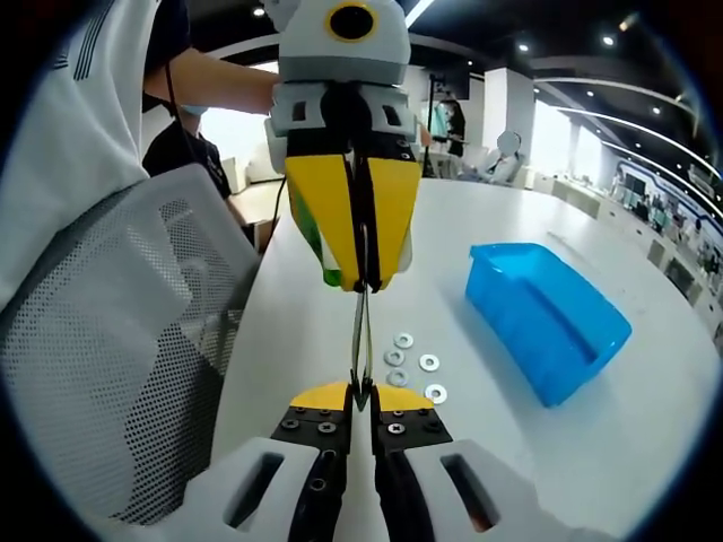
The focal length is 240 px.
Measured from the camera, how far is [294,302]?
232 mm

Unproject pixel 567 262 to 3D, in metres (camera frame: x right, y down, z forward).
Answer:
(0.365, -0.025, 0.313)

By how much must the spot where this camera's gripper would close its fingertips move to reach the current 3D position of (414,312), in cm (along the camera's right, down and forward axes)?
(4.3, -2.8, 9.7)

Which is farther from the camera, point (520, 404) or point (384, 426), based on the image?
point (520, 404)

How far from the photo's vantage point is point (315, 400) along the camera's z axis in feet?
0.29

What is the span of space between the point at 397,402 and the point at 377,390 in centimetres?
1.6

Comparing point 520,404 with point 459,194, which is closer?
point 520,404

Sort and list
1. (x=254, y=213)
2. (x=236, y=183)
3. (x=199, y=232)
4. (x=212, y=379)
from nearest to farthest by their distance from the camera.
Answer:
(x=212, y=379)
(x=199, y=232)
(x=254, y=213)
(x=236, y=183)

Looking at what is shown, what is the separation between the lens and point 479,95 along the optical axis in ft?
9.93

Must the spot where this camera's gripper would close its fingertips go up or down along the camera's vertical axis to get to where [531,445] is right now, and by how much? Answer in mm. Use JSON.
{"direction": "down", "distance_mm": 55}

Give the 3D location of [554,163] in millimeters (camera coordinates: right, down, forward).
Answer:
(3753, -2240, 3199)

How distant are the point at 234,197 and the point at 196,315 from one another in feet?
13.08

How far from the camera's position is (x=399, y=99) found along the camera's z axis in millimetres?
110

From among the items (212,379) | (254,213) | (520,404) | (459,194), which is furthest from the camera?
(254,213)

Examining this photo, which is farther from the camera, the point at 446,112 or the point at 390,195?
the point at 446,112

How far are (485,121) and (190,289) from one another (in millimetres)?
4768

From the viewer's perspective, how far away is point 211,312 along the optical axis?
217 millimetres

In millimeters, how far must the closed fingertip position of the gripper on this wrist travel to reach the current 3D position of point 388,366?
49

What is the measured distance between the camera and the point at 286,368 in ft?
0.55

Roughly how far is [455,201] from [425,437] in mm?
579

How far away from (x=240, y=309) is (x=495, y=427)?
28.2cm

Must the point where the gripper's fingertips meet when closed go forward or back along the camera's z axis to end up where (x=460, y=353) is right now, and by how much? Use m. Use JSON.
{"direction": "forward", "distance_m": 0.053}

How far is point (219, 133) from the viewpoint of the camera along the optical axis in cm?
320.4

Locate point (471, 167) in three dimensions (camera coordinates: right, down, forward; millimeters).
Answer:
(1090, -1105, 2074)

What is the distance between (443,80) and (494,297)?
6.687 ft

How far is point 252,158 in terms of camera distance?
362.8 cm

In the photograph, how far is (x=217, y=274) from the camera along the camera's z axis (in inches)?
9.63
